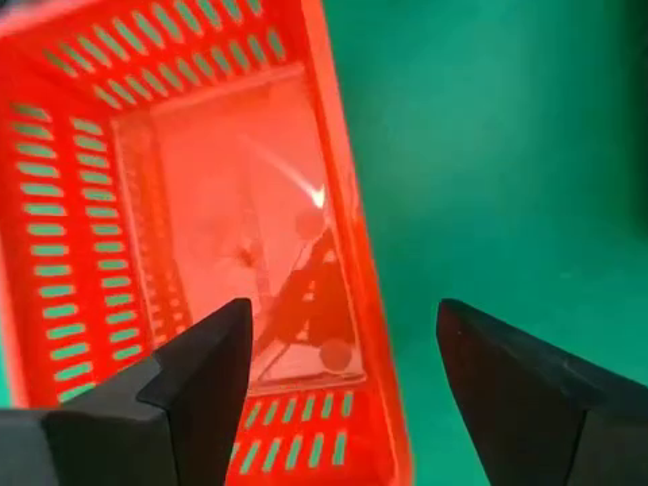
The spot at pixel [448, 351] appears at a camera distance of 9.9cm.
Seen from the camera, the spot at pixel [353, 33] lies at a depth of 17.1cm.
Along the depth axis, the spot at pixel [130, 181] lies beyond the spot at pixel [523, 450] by 11.7cm.
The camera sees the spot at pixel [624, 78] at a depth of 15.3cm.
